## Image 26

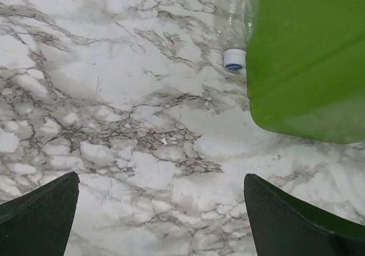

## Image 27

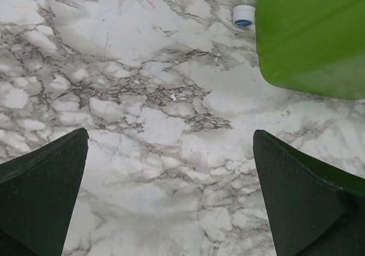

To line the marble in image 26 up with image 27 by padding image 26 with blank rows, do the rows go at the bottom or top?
Bottom
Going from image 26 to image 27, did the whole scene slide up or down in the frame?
Up
